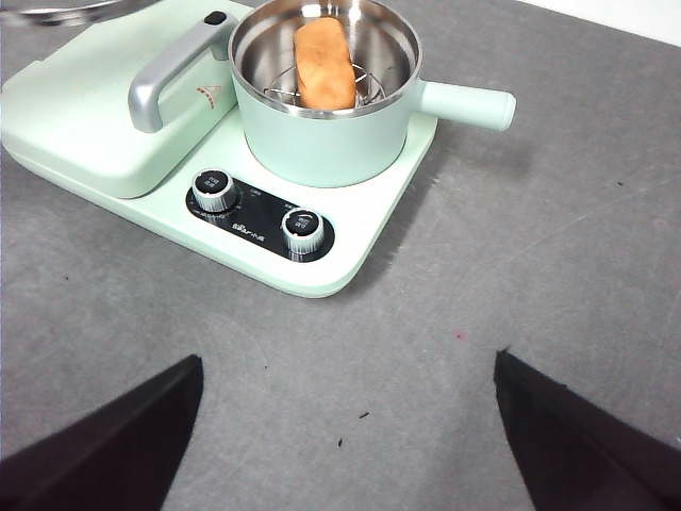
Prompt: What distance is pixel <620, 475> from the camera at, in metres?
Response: 0.074 m.

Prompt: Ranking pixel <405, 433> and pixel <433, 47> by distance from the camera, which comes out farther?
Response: Pixel <433, 47>.

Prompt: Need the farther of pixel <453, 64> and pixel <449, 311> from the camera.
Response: Pixel <453, 64>.

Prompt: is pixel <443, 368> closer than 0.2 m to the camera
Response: Nope.

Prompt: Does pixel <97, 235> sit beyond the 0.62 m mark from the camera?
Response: Nope.

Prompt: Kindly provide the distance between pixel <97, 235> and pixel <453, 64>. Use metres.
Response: 0.460 m.

